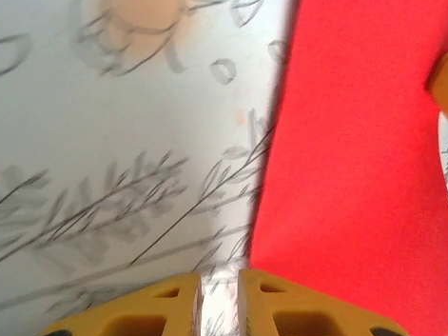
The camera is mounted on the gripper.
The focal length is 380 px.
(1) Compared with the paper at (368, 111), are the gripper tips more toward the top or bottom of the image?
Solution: bottom
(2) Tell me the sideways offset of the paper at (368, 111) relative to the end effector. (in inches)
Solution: right: 1.8 in
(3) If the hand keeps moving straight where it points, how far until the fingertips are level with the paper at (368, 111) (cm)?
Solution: 3.7 cm
